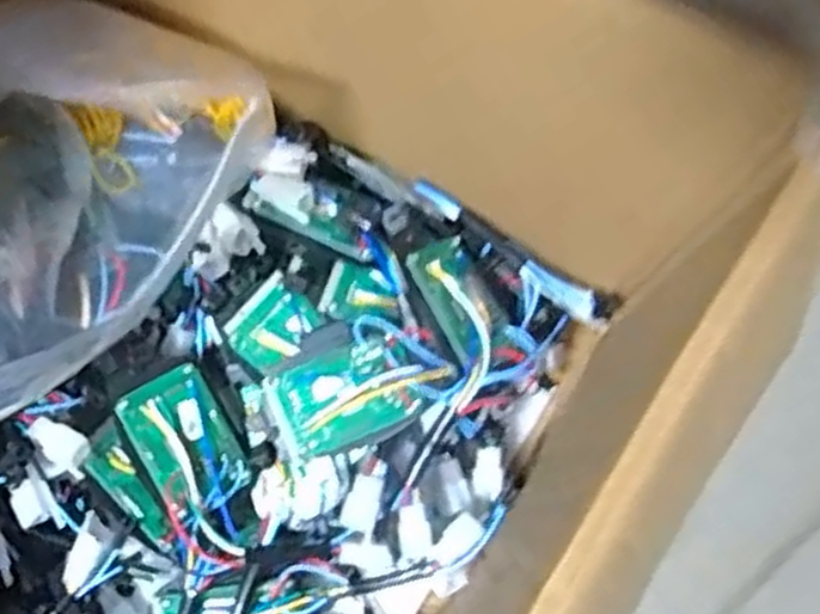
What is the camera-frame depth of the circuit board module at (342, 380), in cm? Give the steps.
Edge pixels: (264, 409), (422, 369)
Actual size across the view ≈ 9.2 cm
Size in the image = √((422 − 264)² + (409 − 369)²) = 163 px
Focal length ≈ 950 px
Distance from the camera = focal length × actual size / size in the image = 950 × 9.2 / 163 = 53.6 cm
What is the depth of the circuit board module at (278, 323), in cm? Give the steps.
Edge pixels: (304, 295), (241, 361)
Actual size across the view ≈ 5.3 cm
Size in the image = √((304 − 241)² + (361 − 295)²) = 91 px
Distance from the camera = focal length × actual size / size in the image = 950 × 5.3 / 91 = 55.3 cm
